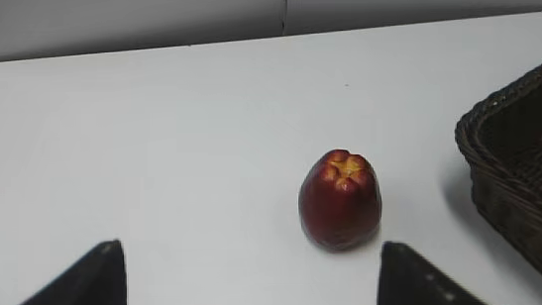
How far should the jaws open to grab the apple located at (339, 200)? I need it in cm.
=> 6.8 cm
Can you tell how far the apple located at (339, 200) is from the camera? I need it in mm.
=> 387 mm
